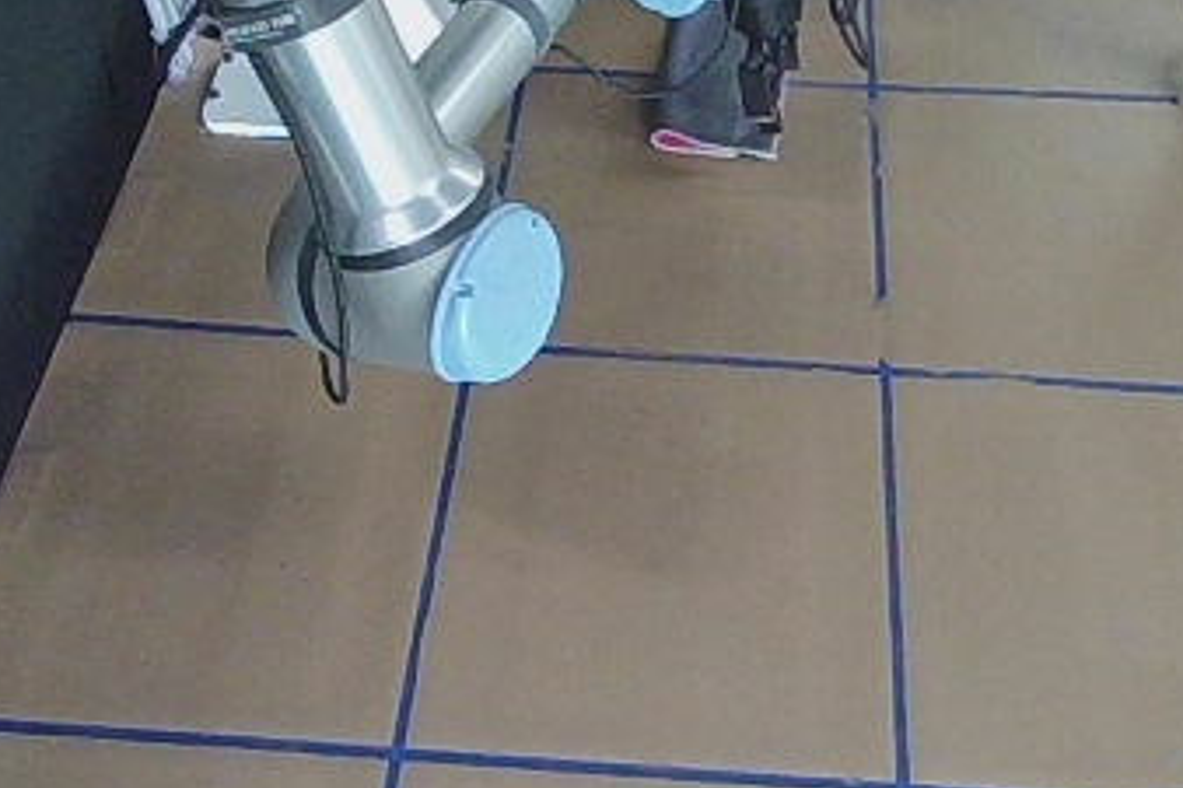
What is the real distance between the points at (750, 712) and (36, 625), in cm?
60.3
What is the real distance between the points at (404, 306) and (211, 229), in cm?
63.4
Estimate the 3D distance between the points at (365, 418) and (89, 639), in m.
0.30
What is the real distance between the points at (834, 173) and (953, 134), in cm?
15.0
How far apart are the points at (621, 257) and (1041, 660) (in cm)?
56.5
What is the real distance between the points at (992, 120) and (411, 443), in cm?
74.4
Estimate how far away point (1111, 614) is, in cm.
109.7
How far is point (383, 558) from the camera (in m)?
1.13
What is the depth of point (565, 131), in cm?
143.5
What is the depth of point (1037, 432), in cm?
120.6
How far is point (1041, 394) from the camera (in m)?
1.23
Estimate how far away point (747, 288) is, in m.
1.30
